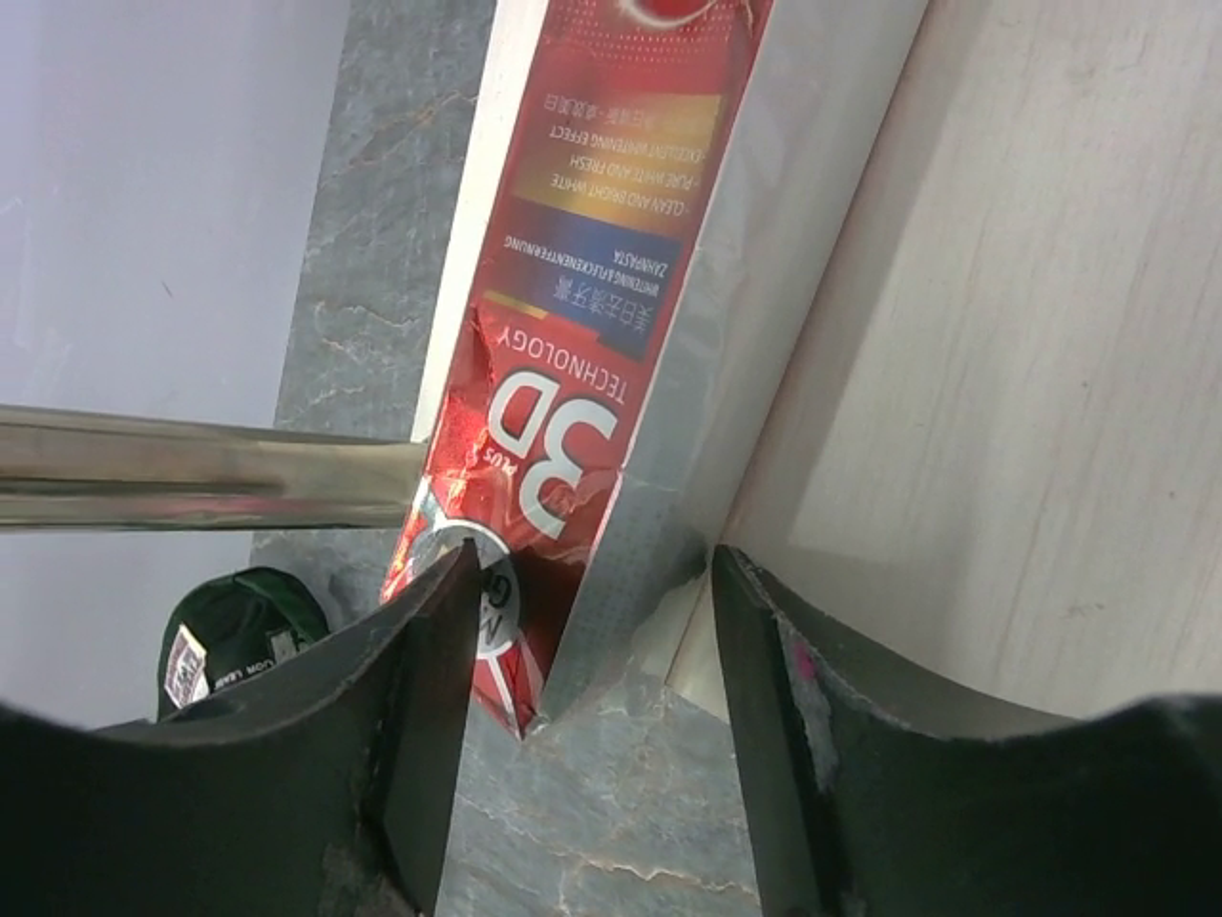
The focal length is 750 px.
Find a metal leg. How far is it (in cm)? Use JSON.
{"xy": [73, 469], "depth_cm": 14.8}
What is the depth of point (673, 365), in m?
0.123
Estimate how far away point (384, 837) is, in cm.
8.6
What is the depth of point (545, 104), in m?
0.141
